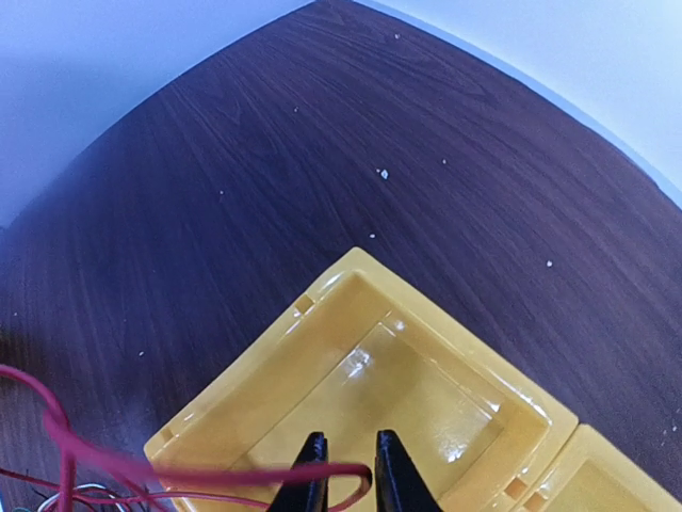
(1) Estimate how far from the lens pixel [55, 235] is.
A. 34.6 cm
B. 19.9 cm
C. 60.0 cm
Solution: A.
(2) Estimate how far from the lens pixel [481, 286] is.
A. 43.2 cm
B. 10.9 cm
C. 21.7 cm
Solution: C.
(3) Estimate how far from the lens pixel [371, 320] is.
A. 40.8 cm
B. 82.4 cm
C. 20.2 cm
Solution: C.
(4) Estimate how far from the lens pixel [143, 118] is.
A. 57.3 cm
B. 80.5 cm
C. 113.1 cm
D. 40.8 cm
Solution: D.
